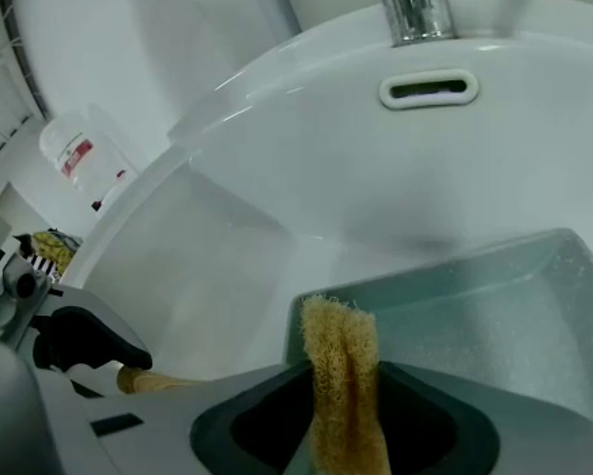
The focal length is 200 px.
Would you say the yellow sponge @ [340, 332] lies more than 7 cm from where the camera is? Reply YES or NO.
YES

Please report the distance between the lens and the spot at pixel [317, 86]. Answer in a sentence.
I'd say 12.2 cm.

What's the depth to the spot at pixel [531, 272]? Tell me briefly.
Around 7.8 cm.

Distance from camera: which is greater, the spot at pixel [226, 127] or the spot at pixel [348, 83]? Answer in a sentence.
I think the spot at pixel [226, 127].

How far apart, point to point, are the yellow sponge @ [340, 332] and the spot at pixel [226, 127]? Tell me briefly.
approx 20.6 cm

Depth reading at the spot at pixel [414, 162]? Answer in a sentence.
That's 11.1 cm.

